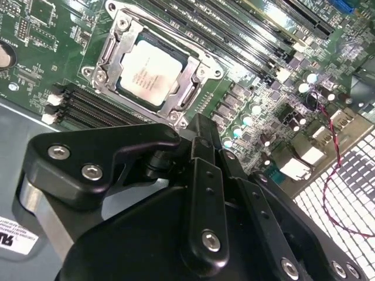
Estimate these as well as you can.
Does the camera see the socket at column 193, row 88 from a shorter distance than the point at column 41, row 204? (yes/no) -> No.
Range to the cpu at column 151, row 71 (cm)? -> 18.8 centimeters.
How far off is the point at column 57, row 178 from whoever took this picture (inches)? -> 2.5 inches.
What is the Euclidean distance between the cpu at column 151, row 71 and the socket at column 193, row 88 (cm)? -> 3.8 centimeters.
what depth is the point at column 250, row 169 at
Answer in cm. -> 24.6 centimeters.
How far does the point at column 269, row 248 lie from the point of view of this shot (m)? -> 0.069 meters.
